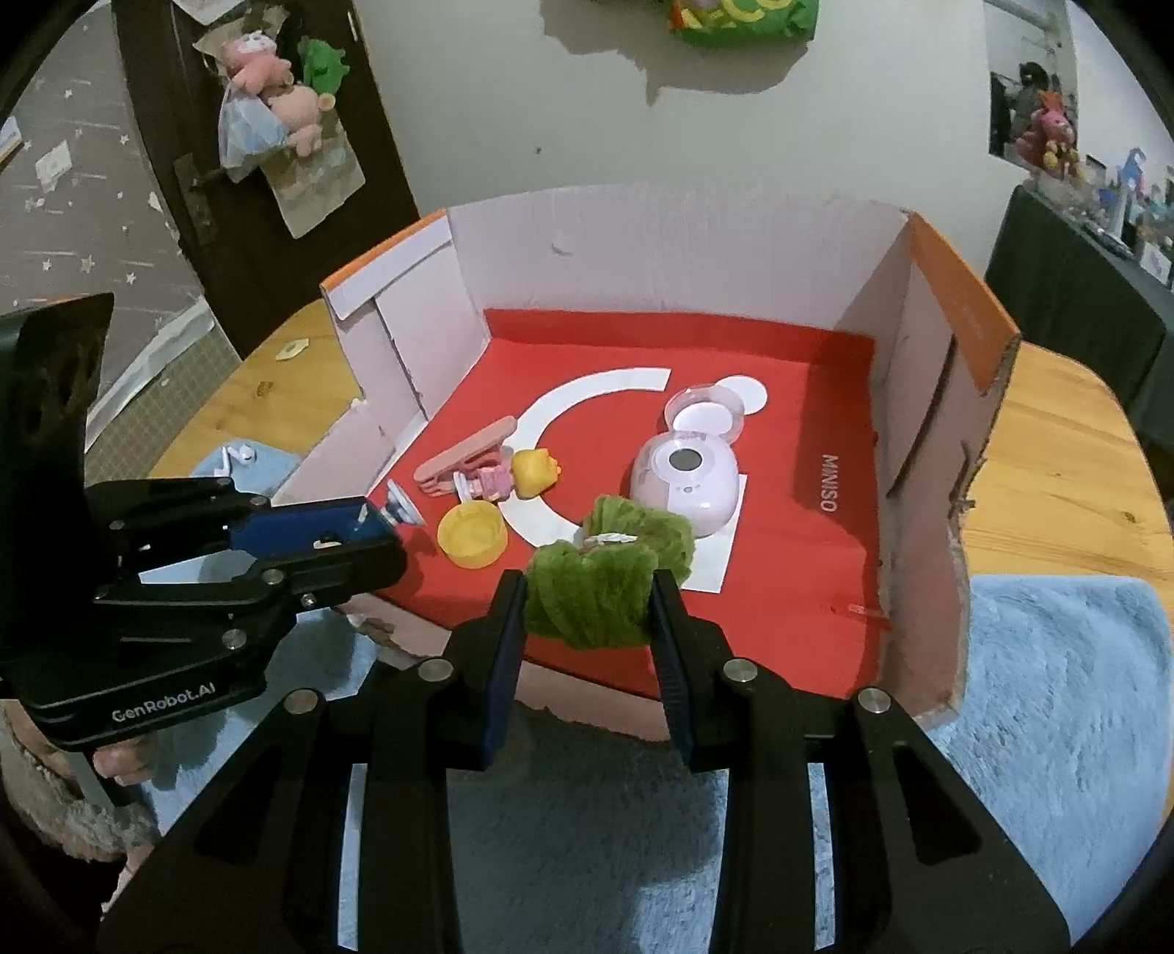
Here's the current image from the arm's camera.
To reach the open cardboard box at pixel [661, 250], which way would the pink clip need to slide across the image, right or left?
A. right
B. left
A
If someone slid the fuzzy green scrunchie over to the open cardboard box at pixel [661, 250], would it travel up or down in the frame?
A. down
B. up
B
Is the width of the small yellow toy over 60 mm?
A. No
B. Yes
A
